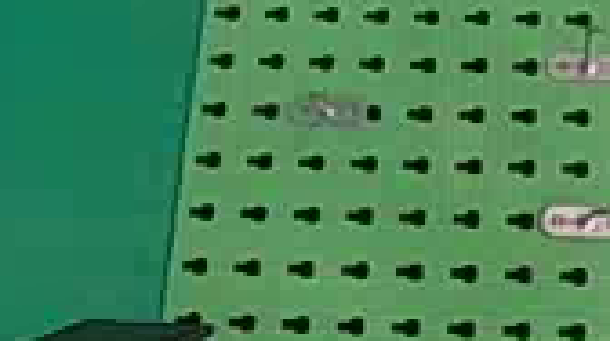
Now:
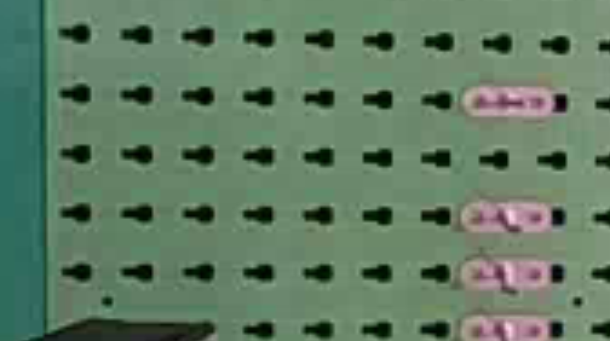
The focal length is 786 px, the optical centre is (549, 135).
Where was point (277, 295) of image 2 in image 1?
out of view
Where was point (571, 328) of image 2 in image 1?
out of view
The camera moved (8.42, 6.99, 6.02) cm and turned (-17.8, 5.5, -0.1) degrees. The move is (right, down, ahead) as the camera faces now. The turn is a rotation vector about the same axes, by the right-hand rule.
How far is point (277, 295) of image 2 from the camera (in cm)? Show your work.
In image 1: out of view, so can't triangulate
Depth ≈ 66.5 cm
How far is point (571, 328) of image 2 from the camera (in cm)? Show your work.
In image 1: out of view, so can't triangulate
Depth ≈ 69.2 cm
